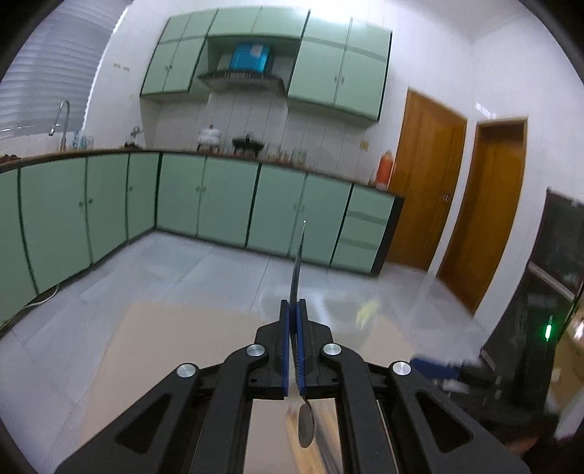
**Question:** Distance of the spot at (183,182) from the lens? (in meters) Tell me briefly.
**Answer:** The camera is 1.70 m from the spot at (183,182).

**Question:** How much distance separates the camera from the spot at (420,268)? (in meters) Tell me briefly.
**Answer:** 2.45 m from the camera.

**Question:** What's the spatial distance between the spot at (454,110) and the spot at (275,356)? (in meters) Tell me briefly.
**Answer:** I'd say 3.01 m.

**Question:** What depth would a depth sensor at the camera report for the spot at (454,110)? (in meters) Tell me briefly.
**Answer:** I'd estimate 1.71 m.

